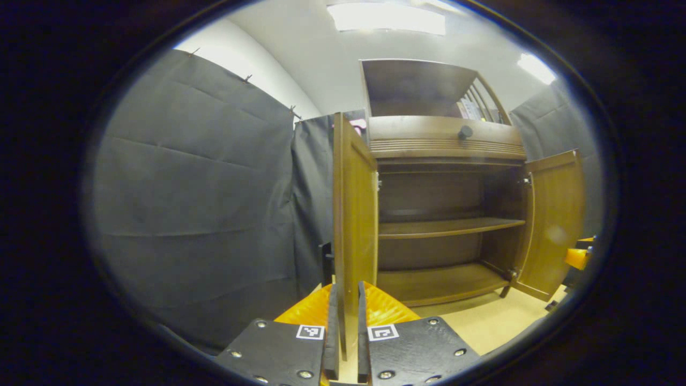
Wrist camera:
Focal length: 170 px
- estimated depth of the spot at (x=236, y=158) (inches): 34
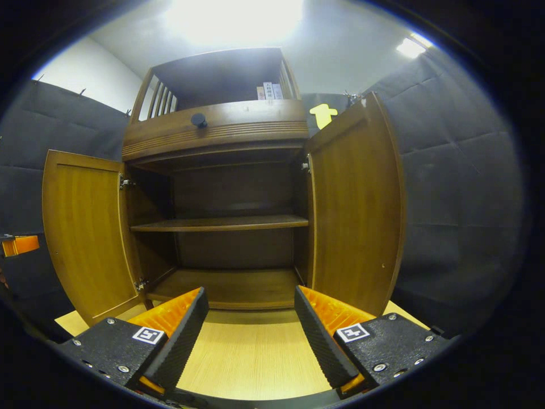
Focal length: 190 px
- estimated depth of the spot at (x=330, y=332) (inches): 3
